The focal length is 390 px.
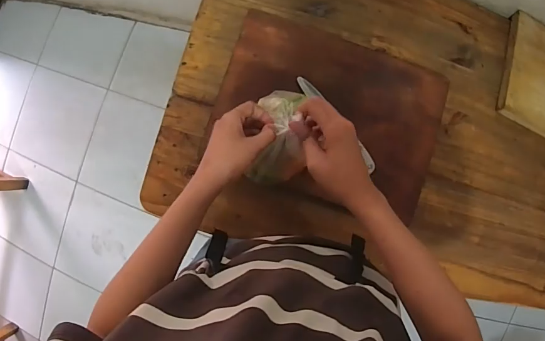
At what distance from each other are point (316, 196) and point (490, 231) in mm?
382

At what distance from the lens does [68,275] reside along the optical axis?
1.465m

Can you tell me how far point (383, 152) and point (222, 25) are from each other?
0.379 m

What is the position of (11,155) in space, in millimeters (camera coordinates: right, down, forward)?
(-1219, -48, 1511)

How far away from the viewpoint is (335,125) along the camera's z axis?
1.448ft

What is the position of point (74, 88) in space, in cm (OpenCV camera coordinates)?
(-86.1, -35.1, 150.1)

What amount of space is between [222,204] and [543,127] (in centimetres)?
67.2

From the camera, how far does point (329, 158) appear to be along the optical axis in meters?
0.447

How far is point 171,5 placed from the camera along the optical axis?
126.6 centimetres

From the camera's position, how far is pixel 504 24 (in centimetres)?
71.0

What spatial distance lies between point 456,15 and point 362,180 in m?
0.497

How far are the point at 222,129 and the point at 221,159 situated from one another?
0.042 metres

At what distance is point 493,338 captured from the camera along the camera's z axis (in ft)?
4.935

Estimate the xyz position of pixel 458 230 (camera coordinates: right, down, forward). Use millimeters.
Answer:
(368, 123, 694)

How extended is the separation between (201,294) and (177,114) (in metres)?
0.399

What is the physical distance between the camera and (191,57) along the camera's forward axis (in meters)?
0.688

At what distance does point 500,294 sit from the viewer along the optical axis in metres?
0.701

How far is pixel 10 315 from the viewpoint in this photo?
1458mm
